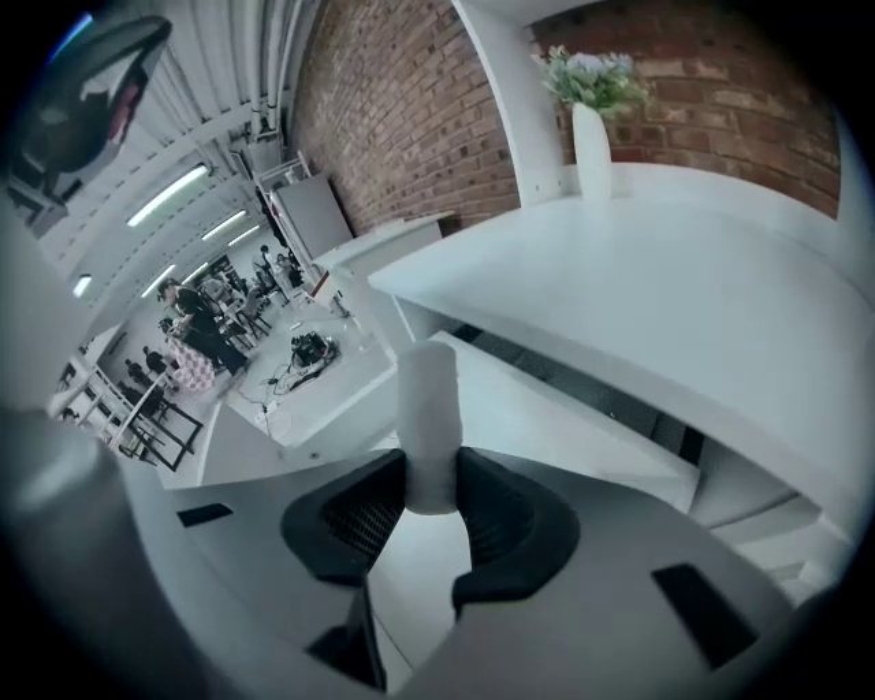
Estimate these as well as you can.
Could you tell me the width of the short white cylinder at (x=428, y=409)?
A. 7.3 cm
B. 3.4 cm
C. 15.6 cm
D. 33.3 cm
B
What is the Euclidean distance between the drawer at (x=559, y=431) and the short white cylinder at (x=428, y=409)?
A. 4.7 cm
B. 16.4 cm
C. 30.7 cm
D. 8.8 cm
B
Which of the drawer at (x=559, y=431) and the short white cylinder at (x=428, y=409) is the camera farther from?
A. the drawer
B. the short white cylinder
A
